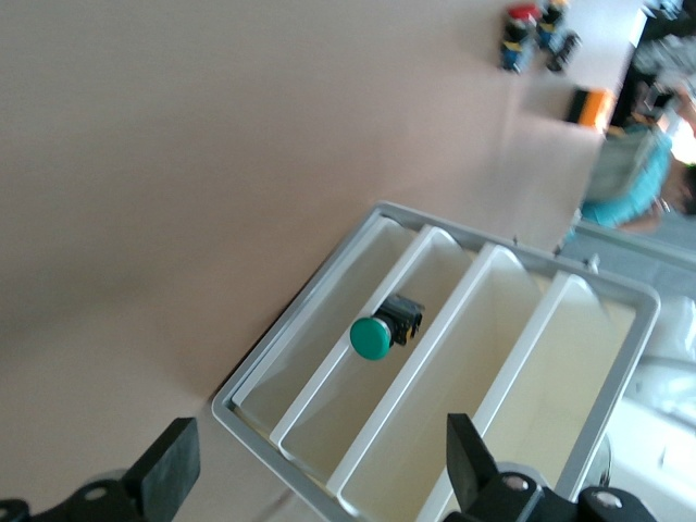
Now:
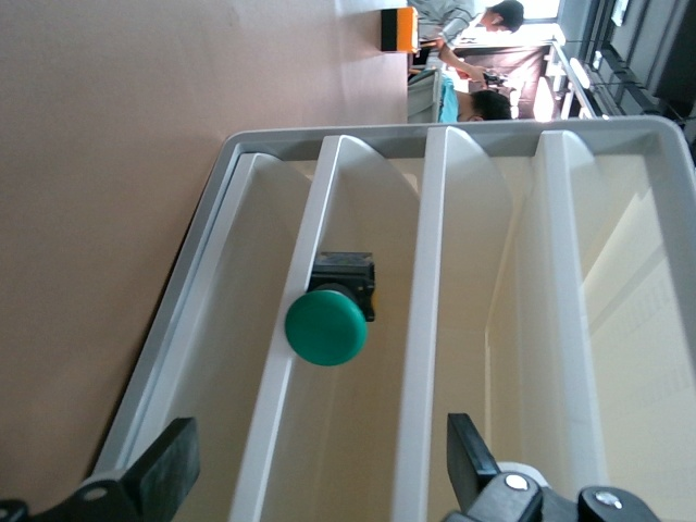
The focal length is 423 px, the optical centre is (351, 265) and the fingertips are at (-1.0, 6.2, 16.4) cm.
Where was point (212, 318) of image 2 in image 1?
[325, 307]
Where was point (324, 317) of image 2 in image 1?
[370, 332]
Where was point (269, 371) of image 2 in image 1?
[334, 349]
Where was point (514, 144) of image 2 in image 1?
[544, 269]
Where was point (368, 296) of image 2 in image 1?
[405, 331]
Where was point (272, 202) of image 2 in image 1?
[389, 249]
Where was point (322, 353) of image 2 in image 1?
[364, 351]
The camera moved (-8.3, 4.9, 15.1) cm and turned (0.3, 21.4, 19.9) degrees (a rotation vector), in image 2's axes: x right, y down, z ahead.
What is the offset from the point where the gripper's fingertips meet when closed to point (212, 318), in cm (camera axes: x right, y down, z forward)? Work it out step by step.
In image 1: (325, 307)
Lens distortion: small
Without the rotation = (325, 307) rotated by (-0.3, -21.4, -19.9) degrees = (177, 349)
Parallax in x = 177 - 212 = -35 px
Pixels from centre = 177 - 351 = -174 px
Depth = (focal length · move right - pixels from centre · move ahead) / parallax = (423 · (-8.3) - (-174) · 15.1) / (-35) = (-3510.9 - (-2627.4)) / (-35) = -883.5 / (-35) = 25.2 cm
Right of the camera = (x - centre x) · depth / focal length = (212 - 351) · 25.2 / 423 = -8.3 cm
Down from the camera = (y - centre y) · depth / focal length = (318 - 265) · 25.2 / 423 = 3.2 cm
From the fingertips = (right, down, depth) - fingertips = (-8.3, 3.2, 25.2) - (-1.0, 6.2, 16.4) = (-7.3, -3.0, 8.8) cm
Between the fingers? no
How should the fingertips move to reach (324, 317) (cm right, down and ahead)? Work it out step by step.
In image 1: (370, 332)
Lens distortion: small
Without the rotation = (370, 332) rotated by (-0.3, -21.4, -19.9) degrees = (234, 355)
Parallax in x = 234 - 324 = -90 px
Pixels from centre = 234 - 351 = -117 px
Depth = (focal length · move right - pixels from centre · move ahead) / parallax = (423 · (-8.3) - (-117) · 15.1) / (-90) = (-3510.9 - (-1766.7)) / (-90) = -1744.2 / (-90) = 19.4 cm
Right of the camera = (x - centre x) · depth / focal length = (324 - 351) · 19.4 / 423 = -1.2 cm
Down from the camera = (y - centre y) · depth / focal length = (317 - 265) · 19.4 / 423 = 2.4 cm
From the fingertips = (right, down, depth) - fingertips = (-1.2, 2.4, 19.4) - (-1.0, 6.2, 16.4) = (-0.2, -3.8, 3.0) cm
Between the fingers? no
